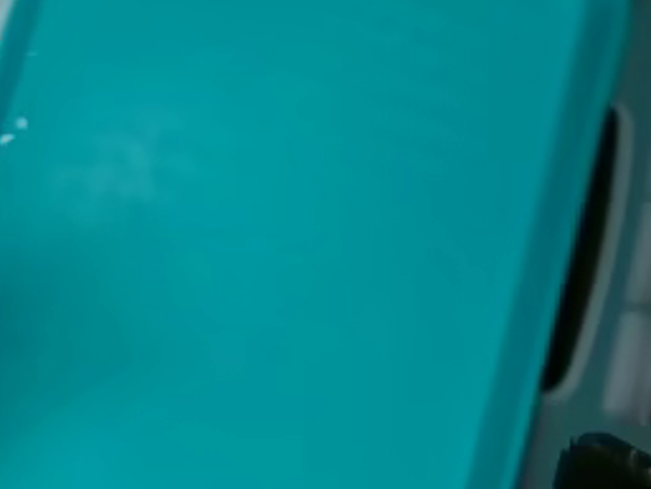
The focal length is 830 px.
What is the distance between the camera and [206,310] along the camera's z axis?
0.388 meters

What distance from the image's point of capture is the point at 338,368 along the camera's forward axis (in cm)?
41.8

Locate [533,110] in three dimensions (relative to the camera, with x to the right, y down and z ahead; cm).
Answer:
(10.7, -7.2, 45.7)

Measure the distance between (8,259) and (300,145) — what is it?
5.84 inches

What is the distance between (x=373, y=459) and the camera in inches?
16.90

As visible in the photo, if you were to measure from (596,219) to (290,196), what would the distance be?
0.531 feet

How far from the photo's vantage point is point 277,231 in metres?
0.401

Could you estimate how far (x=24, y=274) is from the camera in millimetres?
352

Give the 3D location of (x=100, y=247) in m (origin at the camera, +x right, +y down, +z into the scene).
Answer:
(-0.103, 0.002, 0.365)

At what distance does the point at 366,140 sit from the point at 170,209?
10.5 centimetres

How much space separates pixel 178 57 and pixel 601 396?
256mm

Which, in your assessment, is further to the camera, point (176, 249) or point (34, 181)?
point (176, 249)

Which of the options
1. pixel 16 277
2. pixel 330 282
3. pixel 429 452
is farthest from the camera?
pixel 429 452

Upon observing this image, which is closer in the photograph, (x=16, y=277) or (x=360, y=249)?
(x=16, y=277)

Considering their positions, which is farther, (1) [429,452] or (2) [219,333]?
(1) [429,452]

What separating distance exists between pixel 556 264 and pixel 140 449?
0.757 ft

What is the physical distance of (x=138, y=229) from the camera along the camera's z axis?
14.65 inches

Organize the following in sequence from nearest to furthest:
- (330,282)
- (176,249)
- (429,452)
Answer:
(176,249), (330,282), (429,452)

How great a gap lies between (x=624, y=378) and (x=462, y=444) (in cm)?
8.5

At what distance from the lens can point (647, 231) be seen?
1.392ft

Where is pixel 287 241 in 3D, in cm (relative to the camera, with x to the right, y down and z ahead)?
(-2.0, -0.2, 40.3)

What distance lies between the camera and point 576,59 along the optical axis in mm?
465

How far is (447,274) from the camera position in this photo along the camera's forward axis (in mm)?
441
